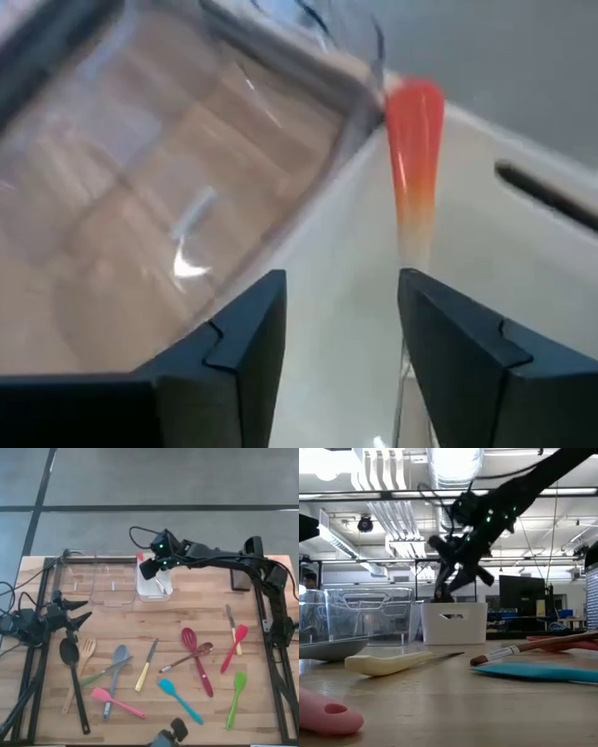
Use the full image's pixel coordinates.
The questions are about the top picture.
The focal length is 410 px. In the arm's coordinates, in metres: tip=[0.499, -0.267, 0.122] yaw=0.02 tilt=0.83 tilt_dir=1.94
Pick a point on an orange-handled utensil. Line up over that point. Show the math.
Orange-handled utensil: at (415, 150)
Where the gripper would land: (413, 340)
Gap right in the image ≈ 0.018 m
Gap up in the image ≈ 0.062 m
Image right, in the arm's axes = (cos(yaw), sin(yaw)) = (cos(0.02), sin(0.02)) = (1.000, 0.020)
Image up, in the arm's axes = (-sin(yaw), cos(yaw)) = (-0.020, 1.000)
Move = gap right × image right + gap up × image up = 0.018 × (1.000, 0.020) + 0.062 × (-0.020, 1.000) = (0.017, 0.062) m
Target = tip + move = (0.499, -0.267) + (0.017, 0.062) = (0.516, -0.205) m
Length of the move = √(0.017² + 0.062²) = 0.064 m
Lined up already (within 0.02 m)? 0.064 ≥ 0.02, so no
